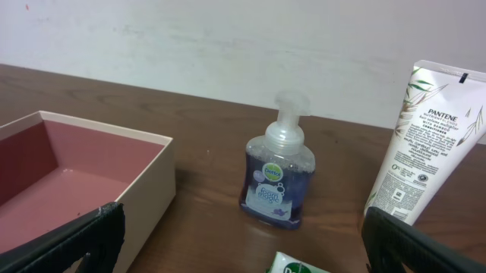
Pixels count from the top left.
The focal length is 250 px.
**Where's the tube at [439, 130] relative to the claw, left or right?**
Right.

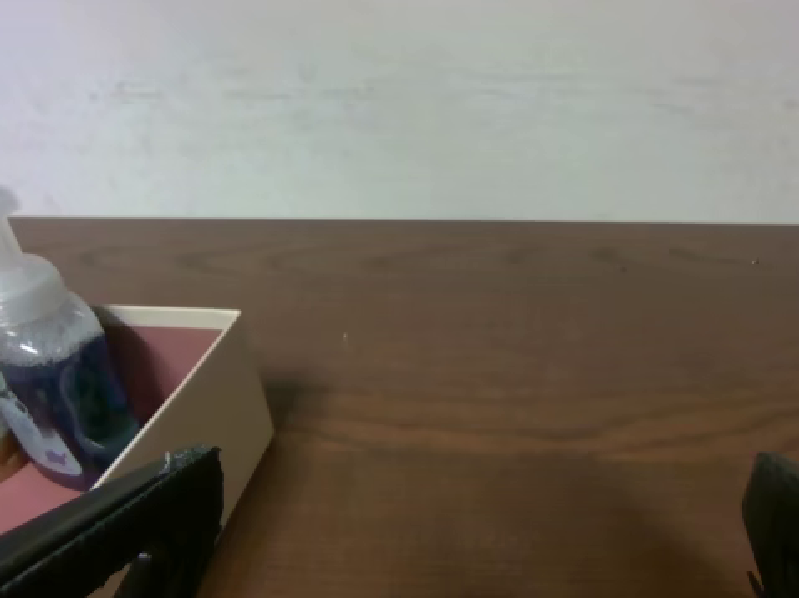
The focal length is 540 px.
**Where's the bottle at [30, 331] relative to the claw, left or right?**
Left.

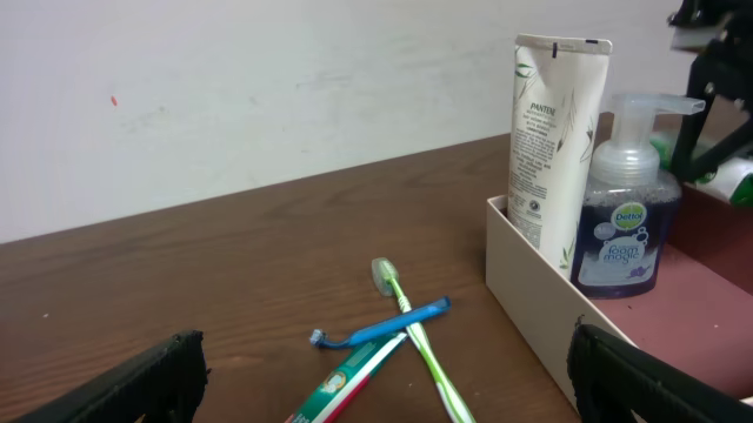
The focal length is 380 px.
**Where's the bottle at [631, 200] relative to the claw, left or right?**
Right.

